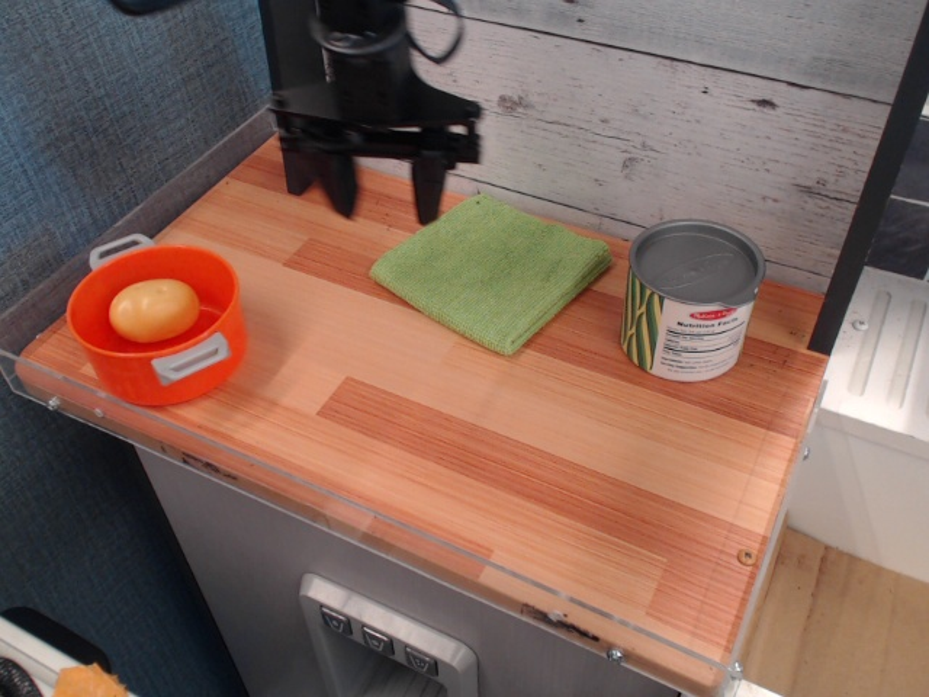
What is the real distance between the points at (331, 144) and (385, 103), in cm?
4.2
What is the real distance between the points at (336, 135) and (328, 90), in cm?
2.2
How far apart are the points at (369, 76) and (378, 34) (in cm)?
2.4
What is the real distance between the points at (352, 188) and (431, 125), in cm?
6.7
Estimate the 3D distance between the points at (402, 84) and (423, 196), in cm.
5.7
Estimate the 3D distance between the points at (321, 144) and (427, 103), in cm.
5.5
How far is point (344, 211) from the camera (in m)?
0.465
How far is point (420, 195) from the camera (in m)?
0.447
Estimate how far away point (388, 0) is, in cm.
37.2
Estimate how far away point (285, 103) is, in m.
0.425
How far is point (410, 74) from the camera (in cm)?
43.2
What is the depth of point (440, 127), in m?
0.426
